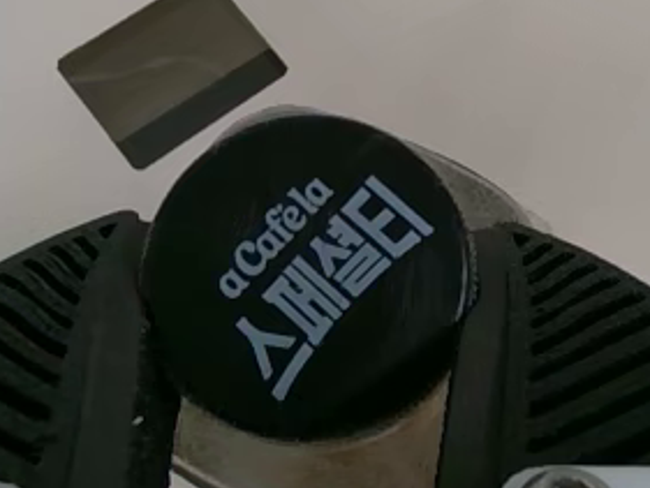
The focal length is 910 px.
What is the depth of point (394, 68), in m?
0.308
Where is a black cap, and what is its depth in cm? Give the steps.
Position in the image: (308, 248)
Opposite edges: (263, 435), (348, 120)
Apparent span = √((348 - 263)² + (435 - 120)²) = 326 px
True span ≈ 3.8 cm
Depth = focal length · true span / apparent span = 910 · 3.8 / 326 = 10.6 cm
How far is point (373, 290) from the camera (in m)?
0.104
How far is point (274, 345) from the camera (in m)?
0.102
